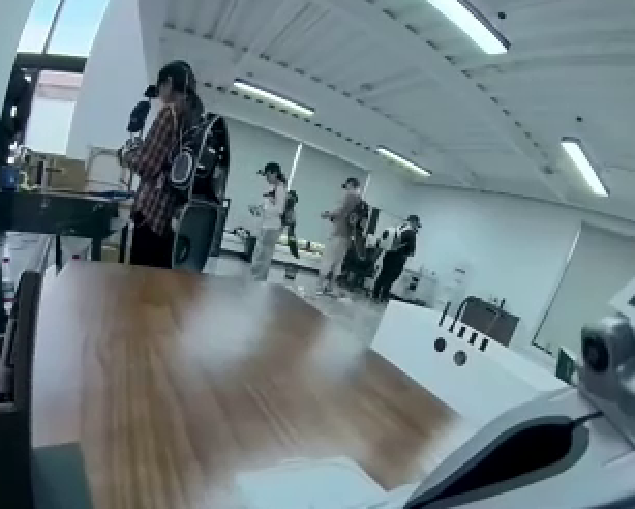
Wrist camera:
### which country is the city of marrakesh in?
morocco

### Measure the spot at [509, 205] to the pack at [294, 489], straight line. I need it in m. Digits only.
5.68

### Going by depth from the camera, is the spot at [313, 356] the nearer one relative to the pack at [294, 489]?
no

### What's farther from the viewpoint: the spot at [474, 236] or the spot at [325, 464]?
spot at [474, 236]

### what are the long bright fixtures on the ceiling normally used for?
lighting up the room

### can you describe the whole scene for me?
it's a bright indoor workspace with white walls and long lights on the ceiling, seen at a tilt over a wood-grain tabletop. four people in caps are standing around the room, and some have bulky packs on their backs. there's a window at the upper left and part of a grey and black device at the lower right.

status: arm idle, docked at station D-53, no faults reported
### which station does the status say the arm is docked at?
D-53

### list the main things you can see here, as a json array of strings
["wooden tabletop", "people wearing backpacks and caps", "ceiling lights", "white box-like object with dark holes", "dark table", "window", "part of the gripper"]

